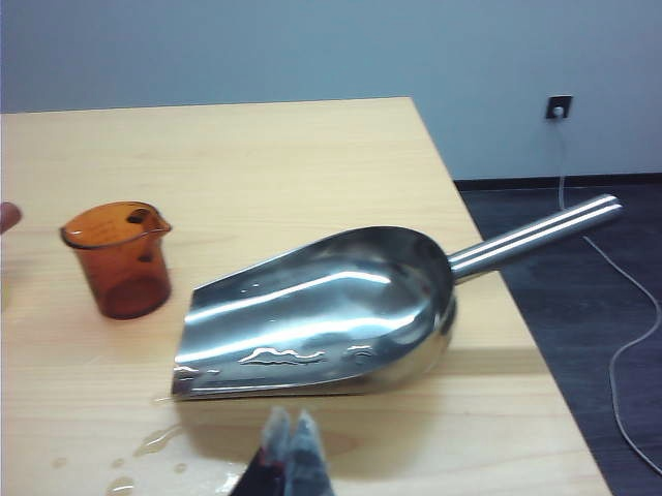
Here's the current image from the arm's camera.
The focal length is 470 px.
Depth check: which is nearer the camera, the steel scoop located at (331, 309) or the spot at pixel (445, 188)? the steel scoop located at (331, 309)
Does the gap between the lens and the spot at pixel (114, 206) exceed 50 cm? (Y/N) N
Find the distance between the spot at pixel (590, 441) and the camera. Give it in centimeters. 107.5 cm
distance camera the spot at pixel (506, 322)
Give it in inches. 12.2 in
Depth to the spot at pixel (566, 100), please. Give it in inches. 72.7 in
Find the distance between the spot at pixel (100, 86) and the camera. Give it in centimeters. 167.1 cm
